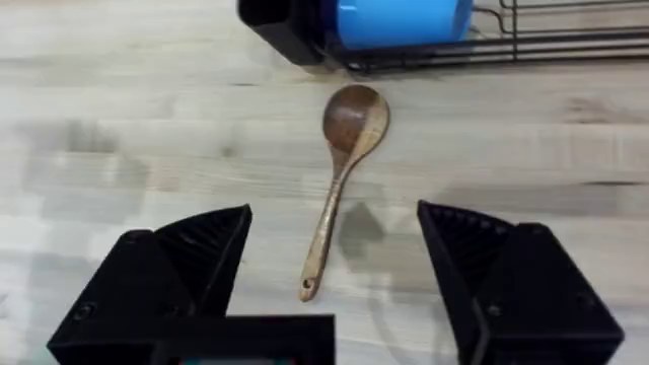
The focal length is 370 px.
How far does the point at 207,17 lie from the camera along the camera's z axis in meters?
0.48

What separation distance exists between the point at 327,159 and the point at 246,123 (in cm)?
11.0

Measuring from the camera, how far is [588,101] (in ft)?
1.18

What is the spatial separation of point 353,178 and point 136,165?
283 millimetres

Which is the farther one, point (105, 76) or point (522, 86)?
point (105, 76)

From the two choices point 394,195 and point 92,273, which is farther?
point 92,273

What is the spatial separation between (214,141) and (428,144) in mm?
253

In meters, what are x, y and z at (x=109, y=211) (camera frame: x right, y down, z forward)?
(-0.285, 0.044, 0.480)

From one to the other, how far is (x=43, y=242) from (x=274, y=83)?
1.256 ft

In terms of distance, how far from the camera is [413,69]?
405 mm

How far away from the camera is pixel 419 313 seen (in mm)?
380

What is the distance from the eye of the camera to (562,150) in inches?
14.26

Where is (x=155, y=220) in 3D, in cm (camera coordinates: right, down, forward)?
(-21.6, 5.4, 46.3)

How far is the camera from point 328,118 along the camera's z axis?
40.8cm

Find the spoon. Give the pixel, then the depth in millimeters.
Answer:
[340,173], 408 millimeters

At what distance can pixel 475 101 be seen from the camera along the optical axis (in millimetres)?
386

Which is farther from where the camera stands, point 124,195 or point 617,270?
point 124,195

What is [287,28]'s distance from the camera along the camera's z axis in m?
0.31
